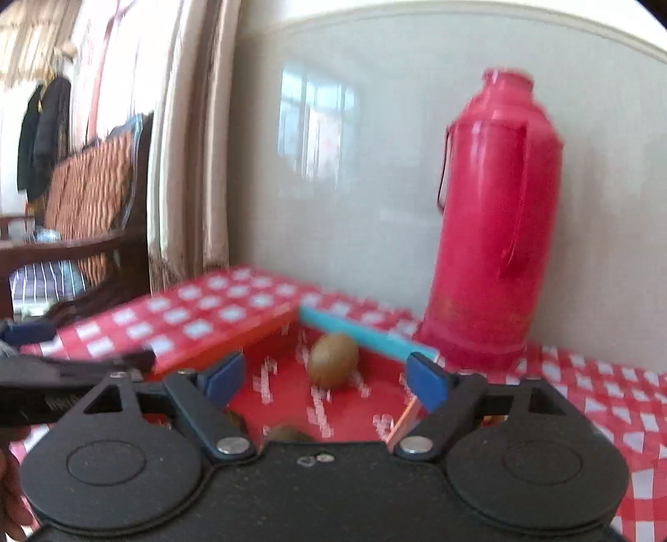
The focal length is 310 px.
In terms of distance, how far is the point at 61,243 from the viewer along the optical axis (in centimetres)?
48.6

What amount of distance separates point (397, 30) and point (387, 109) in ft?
0.530

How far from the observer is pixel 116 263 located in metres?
0.667

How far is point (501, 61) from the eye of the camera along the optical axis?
327 millimetres

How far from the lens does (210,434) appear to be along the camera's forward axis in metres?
0.059

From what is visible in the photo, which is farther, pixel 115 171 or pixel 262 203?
pixel 115 171

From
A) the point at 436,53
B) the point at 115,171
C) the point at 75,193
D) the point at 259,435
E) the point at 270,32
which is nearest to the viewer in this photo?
the point at 259,435

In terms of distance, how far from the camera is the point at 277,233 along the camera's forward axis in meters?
0.633

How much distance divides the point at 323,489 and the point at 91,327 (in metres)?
0.442

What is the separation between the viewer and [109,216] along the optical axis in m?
0.685

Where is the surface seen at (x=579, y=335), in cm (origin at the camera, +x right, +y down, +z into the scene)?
(40.2, 8.4, 36.4)

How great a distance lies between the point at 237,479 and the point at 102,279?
864 millimetres

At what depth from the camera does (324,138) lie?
524mm

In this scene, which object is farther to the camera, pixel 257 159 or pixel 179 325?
pixel 257 159

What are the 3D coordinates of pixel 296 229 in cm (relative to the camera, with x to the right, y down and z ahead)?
(-5.8, -10.4, 60.6)

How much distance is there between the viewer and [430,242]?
471 mm

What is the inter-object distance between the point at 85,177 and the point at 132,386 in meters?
1.283

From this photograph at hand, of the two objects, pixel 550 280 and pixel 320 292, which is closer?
pixel 550 280

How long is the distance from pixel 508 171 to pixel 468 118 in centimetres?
7.8

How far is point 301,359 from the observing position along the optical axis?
0.339 m

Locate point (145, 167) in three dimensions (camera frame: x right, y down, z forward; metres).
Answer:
(-0.456, -0.291, 0.654)

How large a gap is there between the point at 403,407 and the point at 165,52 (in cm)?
80.2

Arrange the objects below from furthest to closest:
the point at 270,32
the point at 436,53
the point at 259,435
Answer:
the point at 270,32 > the point at 436,53 > the point at 259,435
